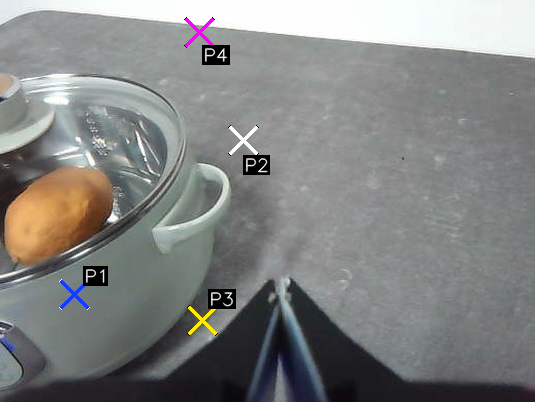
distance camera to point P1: 278 millimeters
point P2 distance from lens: 570 millimeters
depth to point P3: 388 millimeters
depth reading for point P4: 825 millimeters
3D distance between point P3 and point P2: 253 millimeters
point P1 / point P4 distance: 651 millimeters
